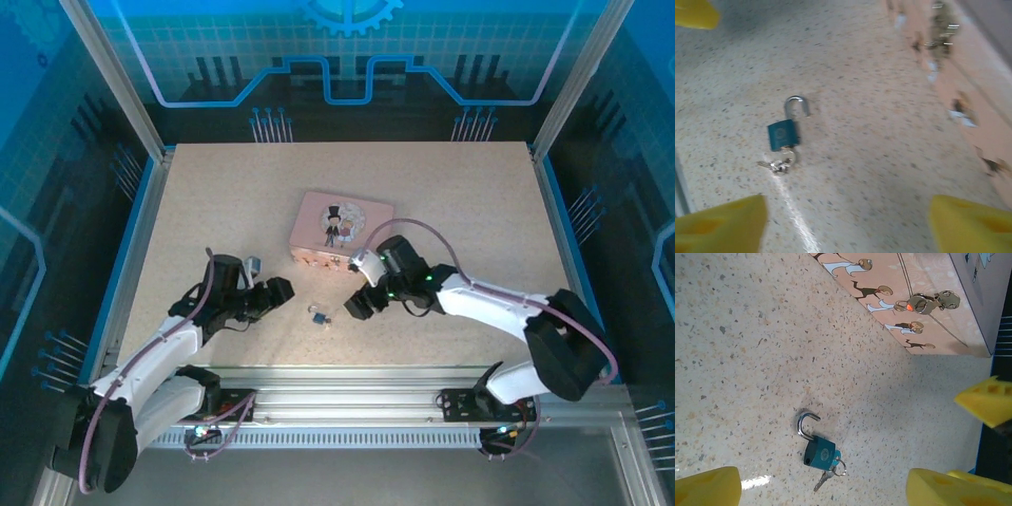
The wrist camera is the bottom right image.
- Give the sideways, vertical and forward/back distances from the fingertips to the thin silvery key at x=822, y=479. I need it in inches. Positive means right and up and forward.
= 0.0, -3.7, 3.4
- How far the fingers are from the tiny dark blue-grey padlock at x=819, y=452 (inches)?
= 3.8
